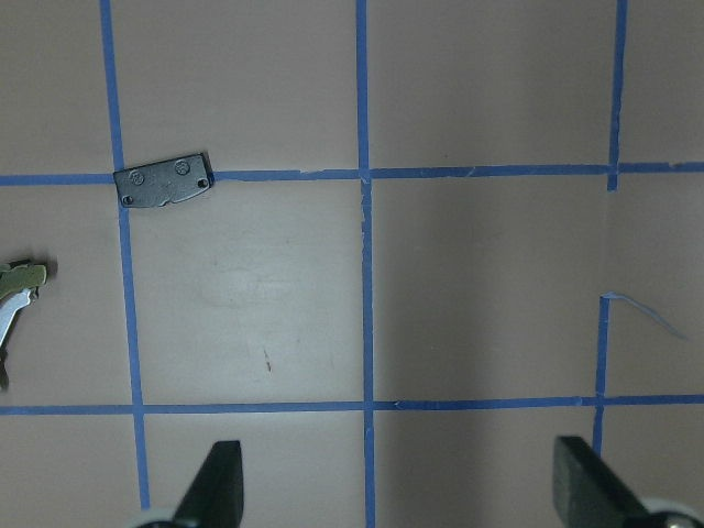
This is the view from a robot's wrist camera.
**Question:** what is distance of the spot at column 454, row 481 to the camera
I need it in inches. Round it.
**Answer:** It's roughly 22 in from the lens.

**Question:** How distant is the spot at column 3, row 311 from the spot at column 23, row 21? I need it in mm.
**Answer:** My estimate is 280 mm.

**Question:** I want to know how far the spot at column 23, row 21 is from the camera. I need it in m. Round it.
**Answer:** It's roughly 0.48 m from the lens.

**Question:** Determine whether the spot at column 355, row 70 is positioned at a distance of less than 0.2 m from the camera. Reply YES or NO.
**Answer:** NO

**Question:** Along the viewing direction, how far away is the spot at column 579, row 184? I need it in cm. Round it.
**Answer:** Around 50 cm.

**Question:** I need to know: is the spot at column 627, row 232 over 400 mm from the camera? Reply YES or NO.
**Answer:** YES

